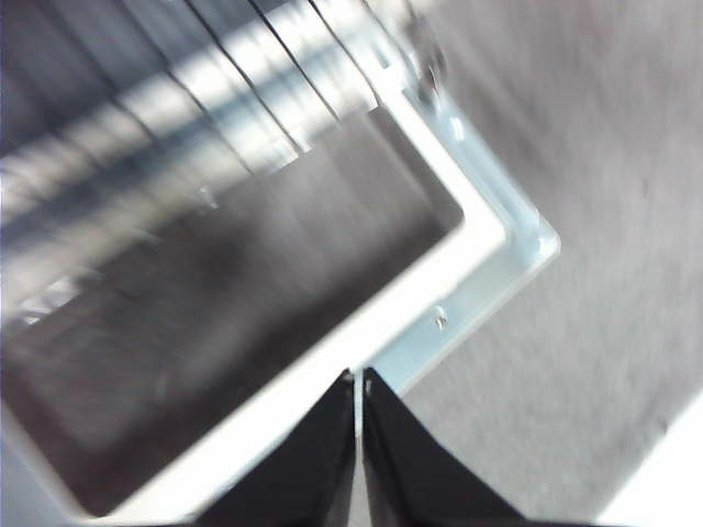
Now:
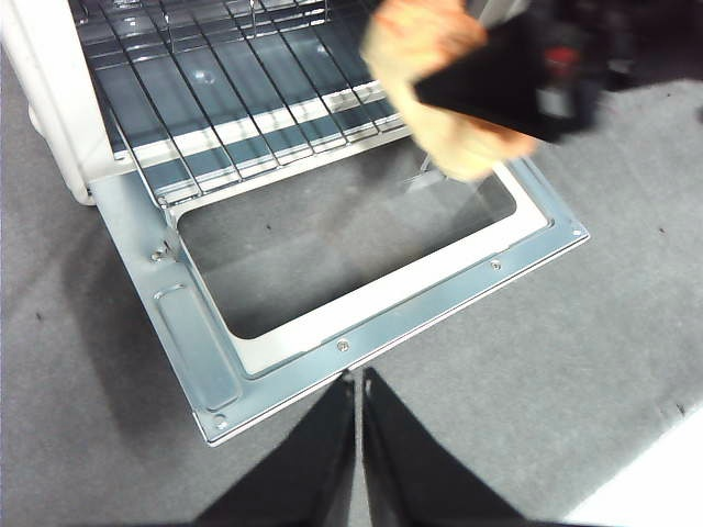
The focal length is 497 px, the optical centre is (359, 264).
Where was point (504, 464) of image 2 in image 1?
out of view
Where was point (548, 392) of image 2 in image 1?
[513, 444]
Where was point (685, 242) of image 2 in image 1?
[673, 200]
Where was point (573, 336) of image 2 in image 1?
[541, 361]
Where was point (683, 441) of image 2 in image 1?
[665, 465]
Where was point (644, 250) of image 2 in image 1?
[624, 223]
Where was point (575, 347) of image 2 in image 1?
[543, 376]
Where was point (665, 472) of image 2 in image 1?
[645, 508]
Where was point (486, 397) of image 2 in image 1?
hidden
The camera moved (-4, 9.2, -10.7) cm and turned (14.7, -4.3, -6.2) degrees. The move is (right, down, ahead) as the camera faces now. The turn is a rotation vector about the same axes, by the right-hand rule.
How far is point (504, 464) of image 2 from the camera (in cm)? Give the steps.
In image 1: out of view, so can't triangulate
Depth by eye ≈ 32.0 cm
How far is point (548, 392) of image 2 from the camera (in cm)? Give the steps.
In image 1: (513, 444)
Lens distortion: small
With the camera's turn undone = (513, 444) rotated by (-14.7, 4.3, 6.2) degrees = (550, 637)
Parallax in y = 637 - 392 = 245 px
Pixels from centre = 637 - 264 = 373 px
Depth = (focal length * move down - pixels from centre * move ahead) / parallax = (497 * 9.2 - 373 * (-10.7)) / 245 = (4572.4 - (-3991.1)) / 245 = 8563.5 / 245 = 35.0 cm
